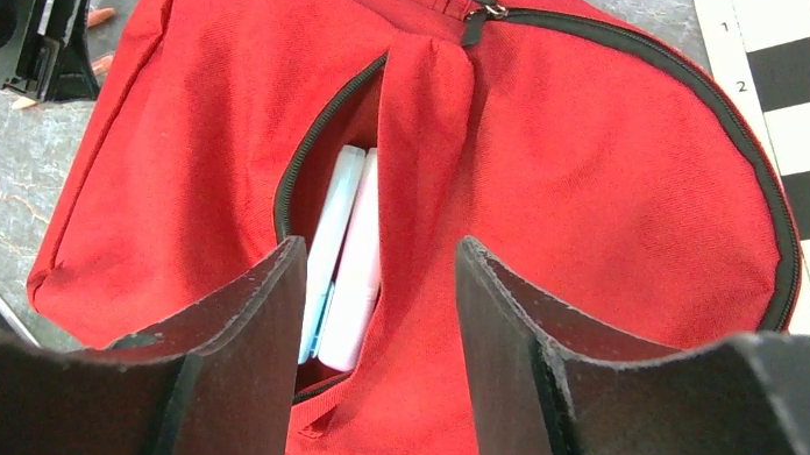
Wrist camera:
1. the backpack at pixel 321,38 less than 30 cm from the end effector fingertips
Yes.
2. In this wrist-cam shot, is the black-and-white chequered board at pixel 788,1 on the left or the right side of the fingers?
Right.
3. what depth is the black-and-white chequered board at pixel 788,1 at
Roughly 29 cm.
